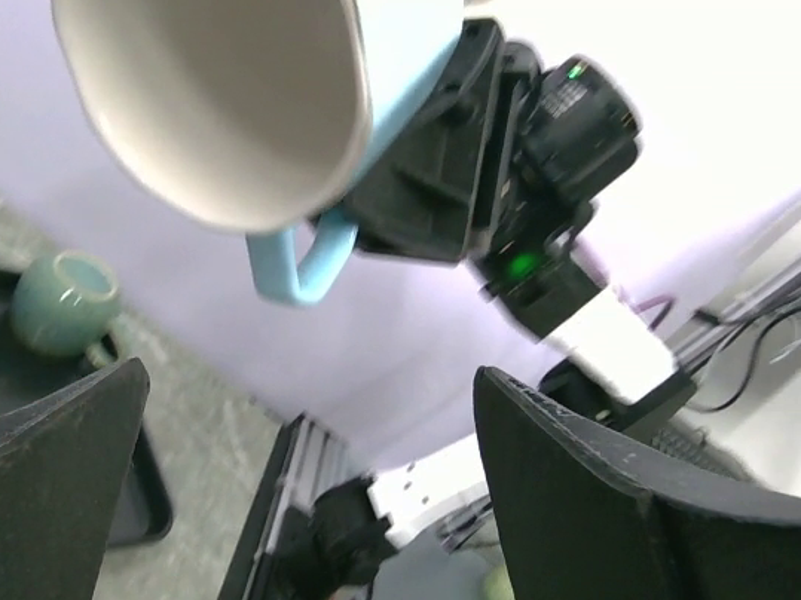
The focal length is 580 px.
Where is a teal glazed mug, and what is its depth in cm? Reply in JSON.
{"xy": [66, 303], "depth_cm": 59.6}
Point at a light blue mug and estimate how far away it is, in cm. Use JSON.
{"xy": [247, 79], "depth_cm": 16.4}
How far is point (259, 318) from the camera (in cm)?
84.0
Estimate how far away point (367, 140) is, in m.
0.125
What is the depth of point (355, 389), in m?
0.868
